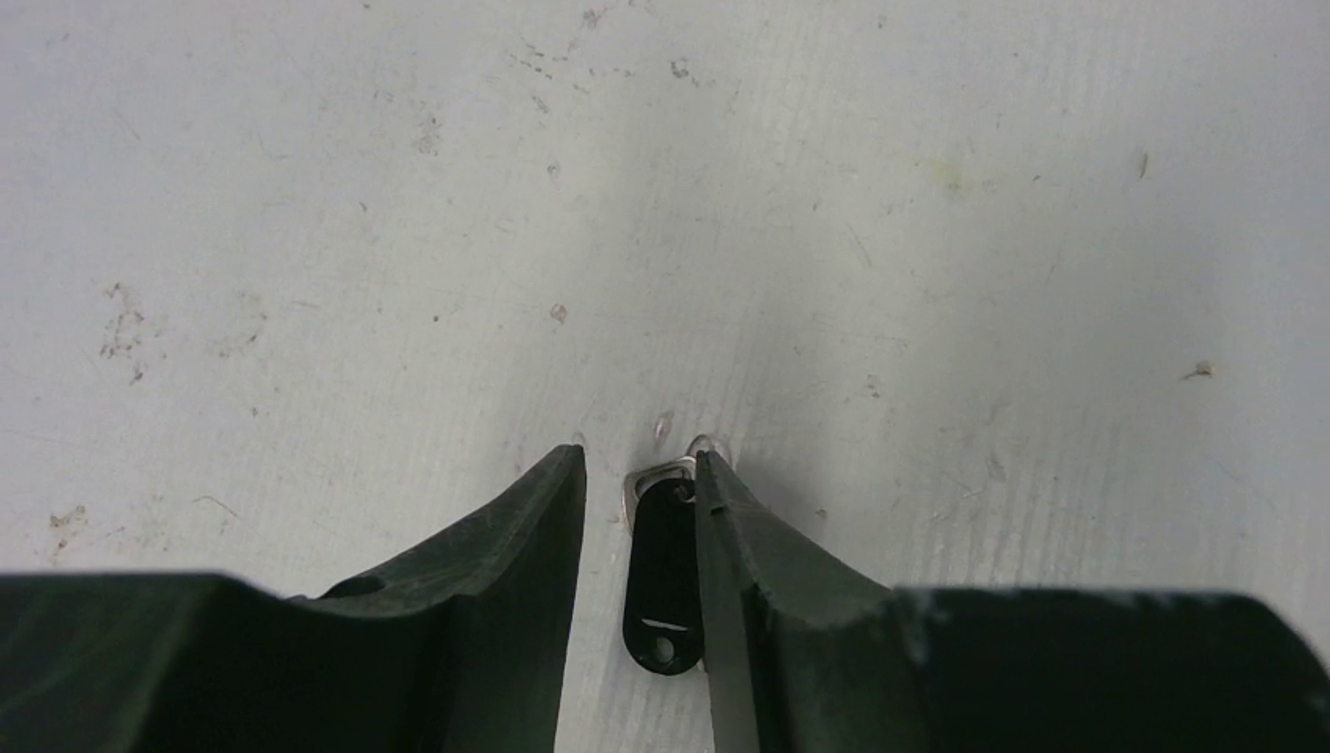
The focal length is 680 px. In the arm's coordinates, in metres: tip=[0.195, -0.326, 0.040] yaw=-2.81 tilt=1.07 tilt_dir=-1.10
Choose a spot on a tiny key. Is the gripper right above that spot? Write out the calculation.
Tiny key: at (662, 573)
Where the gripper would land: (668, 468)
Error right in the image ≈ -0.002 m
Error up in the image ≈ -0.026 m
Image right, in the arm's axes = (cos(yaw), sin(yaw)) = (cos(-2.81), sin(-2.81)) = (-0.946, -0.326)
Image up, in the arm's axes = (-sin(yaw), cos(yaw)) = (0.326, -0.946)
Move = error right × image right + error up × image up = -0.002 × (-0.946, -0.326) + (-0.026) × (0.326, -0.946) = (-0.007, 0.025) m
Target = tip + move = (0.195, -0.326) + (-0.007, 0.025) = (0.188, -0.301) m
Length of the move = √((-0.007)² + 0.025²) = 0.026 m
Lined up (within 0.02 m)? 0.026 ≥ 0.02, so no
